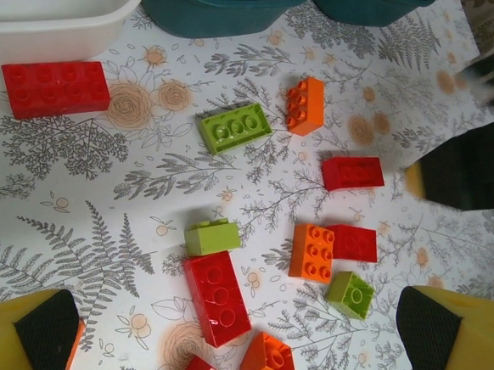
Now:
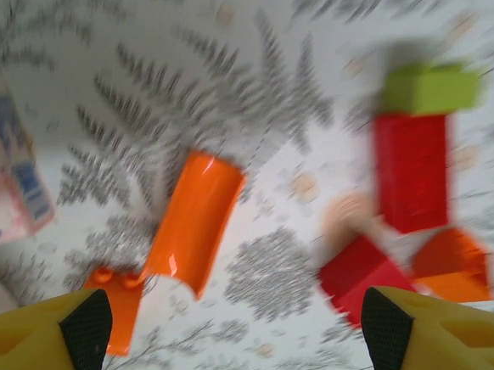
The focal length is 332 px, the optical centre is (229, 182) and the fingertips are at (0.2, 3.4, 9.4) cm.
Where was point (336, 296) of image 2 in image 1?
out of view
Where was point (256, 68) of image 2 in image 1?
[89, 239]
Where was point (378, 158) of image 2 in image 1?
[192, 291]
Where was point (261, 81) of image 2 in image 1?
[93, 248]
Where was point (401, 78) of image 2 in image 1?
[191, 232]
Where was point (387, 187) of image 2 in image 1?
[202, 311]
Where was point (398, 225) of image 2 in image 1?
[214, 340]
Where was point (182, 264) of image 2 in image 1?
out of view
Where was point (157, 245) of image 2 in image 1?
out of view
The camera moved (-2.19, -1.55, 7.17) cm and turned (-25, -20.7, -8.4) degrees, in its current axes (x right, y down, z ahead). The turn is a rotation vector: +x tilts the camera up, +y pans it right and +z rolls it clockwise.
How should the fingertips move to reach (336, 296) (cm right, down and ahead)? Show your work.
Same point in image 1: out of view, so can't triangulate
Depth by eye ~ 18.0 cm
Right of the camera ~ 5.9 cm
Down from the camera ~ 6.3 cm
From the fingertips = (right, down, depth) - fingertips = (5.9, 6.3, 18.0) - (0.2, 3.4, 9.4) = (5.7, 2.9, 8.6) cm
Would the fingertips close on that exact spot? no
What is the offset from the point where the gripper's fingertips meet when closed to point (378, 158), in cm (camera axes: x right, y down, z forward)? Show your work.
Same point in image 1: (192, 291)
Lens distortion: small
Corrected for the turn = (192, 291) rotated by (25, 20.7, 8.4) degrees = (310, 144)
Parallax in x = 310 - 378 = -68 px
Pixels from centre = 310 - 229 = 81 px
Depth = (focal length * move right - pixels from centre * move ahead) / parallax = (332 * (-2.19) - 81 * 7.17) / (-68) = (-727.08 - 580.77) / (-68) = -1307.85 / (-68) = 19.2 cm
Right of the camera = (x - centre x) * depth / focal length = (378 - 229) * 19.2 / 332 = 8.6 cm
Down from the camera = (y - centre y) * depth / focal length = (158 - 182) * 19.2 / 332 = -1.4 cm
From the fingertips = (right, down, depth) - fingertips = (8.6, -1.4, 19.2) - (0.2, 3.4, 9.4) = (8.4, -4.8, 9.8) cm
Would the fingertips close on that exact spot? no
